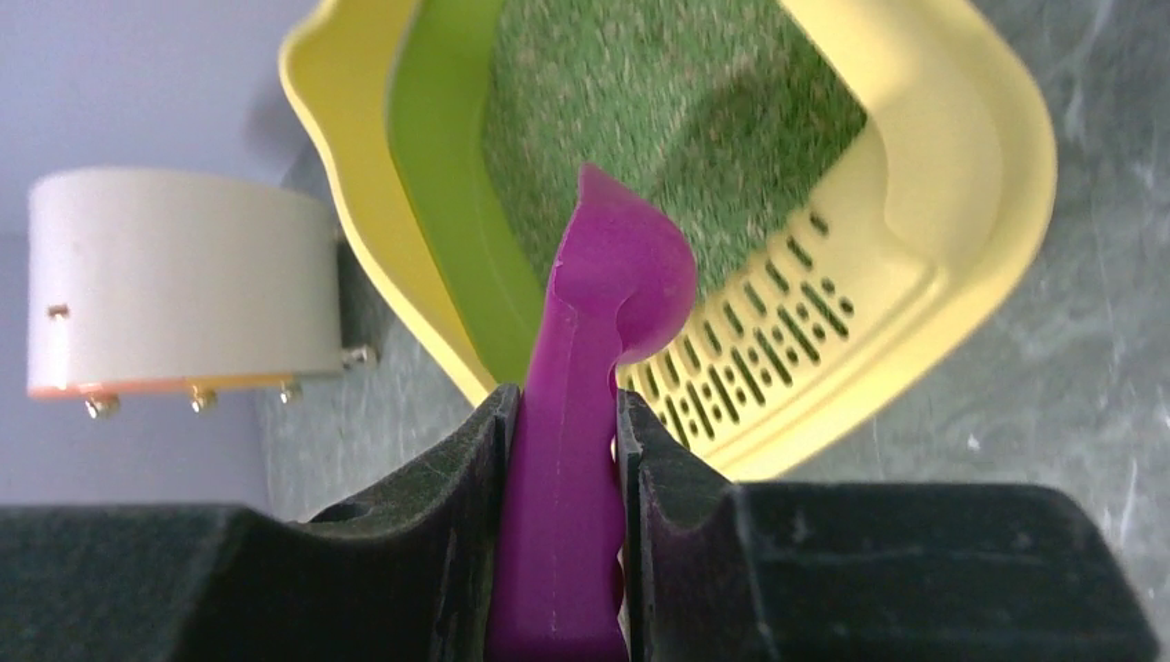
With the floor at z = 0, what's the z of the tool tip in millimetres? 191
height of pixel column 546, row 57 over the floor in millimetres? 26
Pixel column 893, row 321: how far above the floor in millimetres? 90
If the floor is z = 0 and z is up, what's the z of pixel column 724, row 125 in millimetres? 29
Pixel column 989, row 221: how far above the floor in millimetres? 88
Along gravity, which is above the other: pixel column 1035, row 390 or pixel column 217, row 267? pixel column 217, row 267
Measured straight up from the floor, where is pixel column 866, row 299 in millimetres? 93
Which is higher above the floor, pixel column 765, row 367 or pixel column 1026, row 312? pixel column 765, row 367
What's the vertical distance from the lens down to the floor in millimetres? 298
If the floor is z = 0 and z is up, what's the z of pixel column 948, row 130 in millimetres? 100
